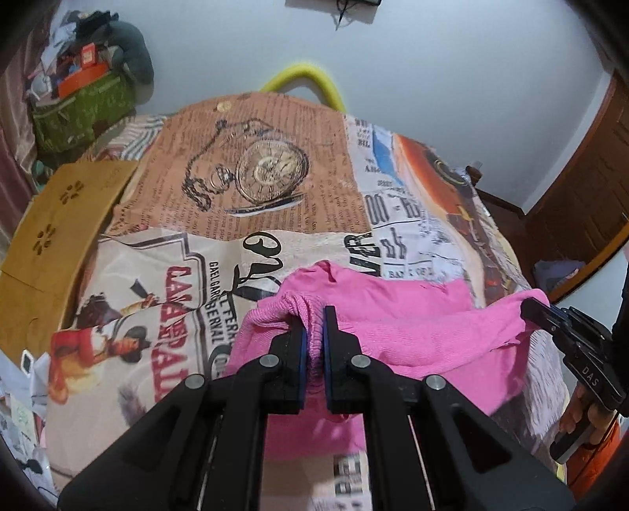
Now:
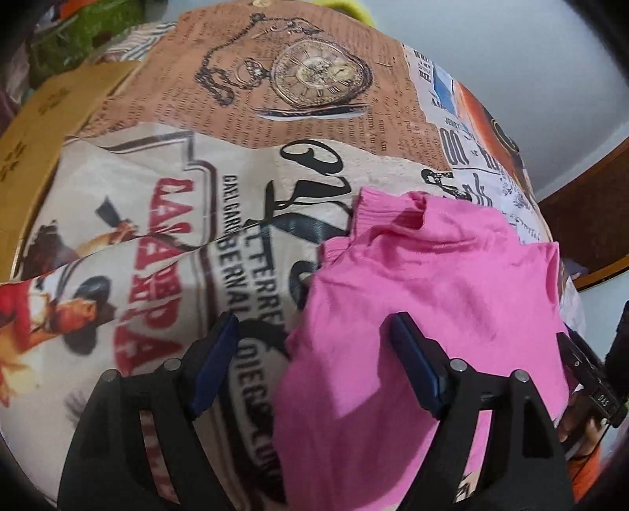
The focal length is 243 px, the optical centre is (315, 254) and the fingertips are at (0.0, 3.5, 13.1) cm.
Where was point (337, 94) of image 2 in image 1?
[283, 187]
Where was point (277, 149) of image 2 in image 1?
[241, 241]
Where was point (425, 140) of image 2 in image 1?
[351, 210]
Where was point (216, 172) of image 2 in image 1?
[204, 260]
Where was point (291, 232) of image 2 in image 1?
[243, 297]
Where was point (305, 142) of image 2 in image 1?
[258, 234]
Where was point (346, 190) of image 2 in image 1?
[280, 266]
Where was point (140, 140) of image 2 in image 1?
[152, 240]
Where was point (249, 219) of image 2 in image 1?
[224, 291]
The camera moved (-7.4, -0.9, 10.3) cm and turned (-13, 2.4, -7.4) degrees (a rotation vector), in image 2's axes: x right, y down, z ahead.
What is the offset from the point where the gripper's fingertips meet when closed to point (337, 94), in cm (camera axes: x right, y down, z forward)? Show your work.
In image 1: (283, 187)
Lens distortion: too large to triangulate
Depth ~ 23.5 cm
Right of the camera ~ 2.6 cm
Down from the camera ~ -18.5 cm
Offset = (right, down, depth) - fingertips = (2.6, -18.5, 23.5) - (0.0, 3.5, 13.1) = (2.6, -22.0, 10.4) cm
Between the fingers? no
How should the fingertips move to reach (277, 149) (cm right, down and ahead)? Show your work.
In image 1: (241, 241)
Lens distortion: small
Without the rotation = (241, 241) rotated by (13, -2.4, 7.4) degrees = (232, 173)
Parallax in x = 232 - 277 = -45 px
Pixels from centre = 232 - 315 = -83 px
Depth = (focal length * move right - pixels from centre * move ahead) / parallax = (243 * (-7.4) - (-83) * 10.3) / (-45) = (-1798.2 - (-854.9)) / (-45) = -943.3 / (-45) = 21.0 cm
Right of the camera ~ -3.5 cm
Down from the camera ~ -9.8 cm
Offset = (right, down, depth) - fingertips = (-3.5, -9.8, 21.0) - (0.0, 3.5, 13.1) = (-3.5, -13.3, 7.9) cm
Between the fingers? no
